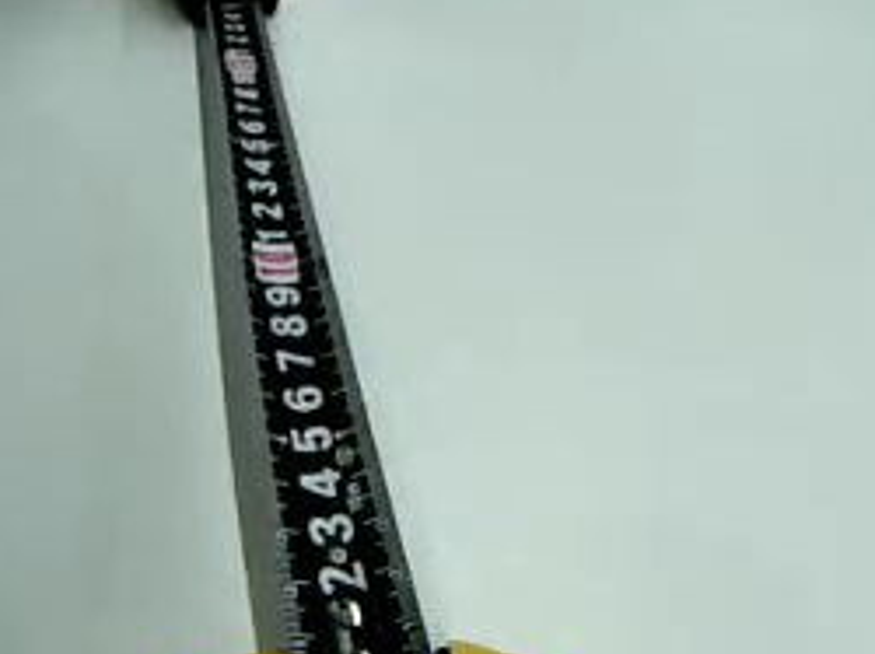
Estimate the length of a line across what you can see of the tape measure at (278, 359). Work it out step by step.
Physical span ≈ 2.7 cm
Endpoints: (227, 373), (345, 342)
Span in the image = √((345 - 227)² + (373 - 342)²) = 122 px
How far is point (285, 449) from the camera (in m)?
0.14
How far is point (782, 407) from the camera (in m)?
0.17
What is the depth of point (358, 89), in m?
0.25
